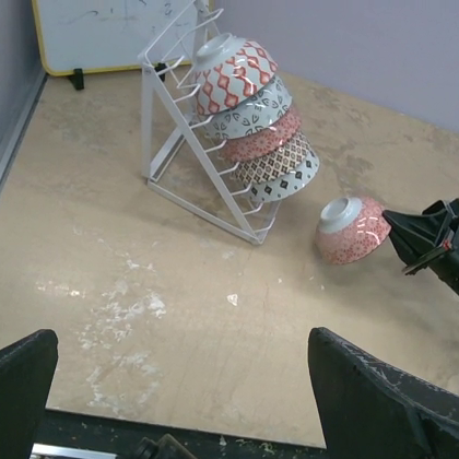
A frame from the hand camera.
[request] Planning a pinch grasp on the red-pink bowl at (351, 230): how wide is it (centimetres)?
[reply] 9 cm
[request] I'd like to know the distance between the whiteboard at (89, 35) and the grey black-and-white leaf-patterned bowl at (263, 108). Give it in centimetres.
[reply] 33 cm
